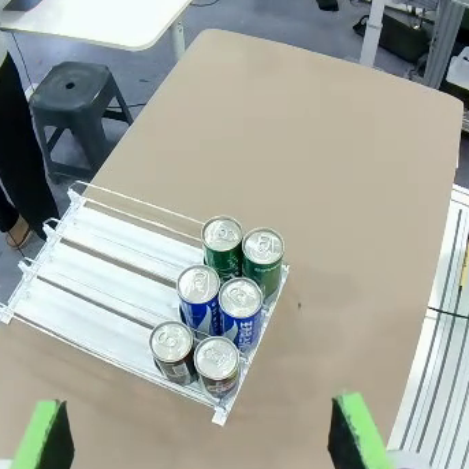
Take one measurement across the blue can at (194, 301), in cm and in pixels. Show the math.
Actual span ~ 4.3 cm
Opposite edges: (181, 302), (218, 301)
Span in pixels = sqrt((218 - 181)**2 + (302 - 301)**2) = 37 px
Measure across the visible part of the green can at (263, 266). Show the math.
Actual span ~ 4.7 cm
Opposite edges: (242, 266), (280, 266)
Span in pixels = 280 - 242 = 38 px
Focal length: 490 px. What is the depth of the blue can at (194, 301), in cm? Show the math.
Distance from the camera = focal length * actual span / span in pixels = 490 * 4.3 / 37 = 56.9 cm
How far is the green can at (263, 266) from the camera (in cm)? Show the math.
Distance from the camera = focal length * actual span / span in pixels = 490 * 4.7 / 38 = 60.6 cm
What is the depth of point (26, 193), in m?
1.415
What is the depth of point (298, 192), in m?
0.805
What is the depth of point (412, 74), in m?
2.227
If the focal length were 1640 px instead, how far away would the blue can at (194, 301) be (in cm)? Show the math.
Distance from the camera = focal length * actual span / span in pixels = 1640 * 4.3 / 37 = 190.6 cm
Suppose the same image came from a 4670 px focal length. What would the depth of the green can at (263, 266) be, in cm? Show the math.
Distance from the camera = focal length * actual span / span in pixels = 4670 * 4.7 / 38 = 577.6 cm
